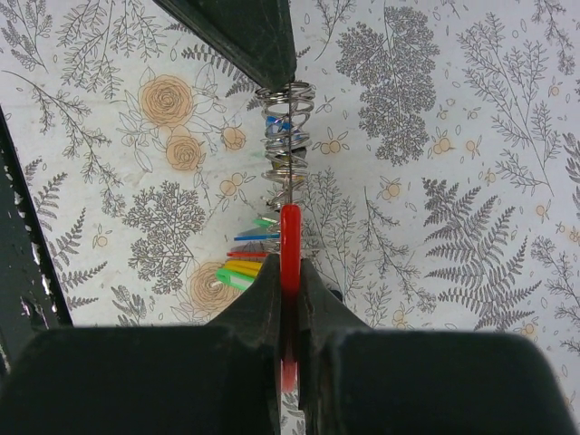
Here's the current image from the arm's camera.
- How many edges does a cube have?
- Twelve
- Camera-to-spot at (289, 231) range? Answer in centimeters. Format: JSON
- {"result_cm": 10.7}
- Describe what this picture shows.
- A close view from above a white cloth printed with ferns and flowers, with dark gripper jaws at the bottom, a red strip in front of them, a coiled metal whisk-like tool with a dark handle, and some small colourful items beneath it.
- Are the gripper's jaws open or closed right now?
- The jaws at the bottom of the photo look closed, or very nearly so.
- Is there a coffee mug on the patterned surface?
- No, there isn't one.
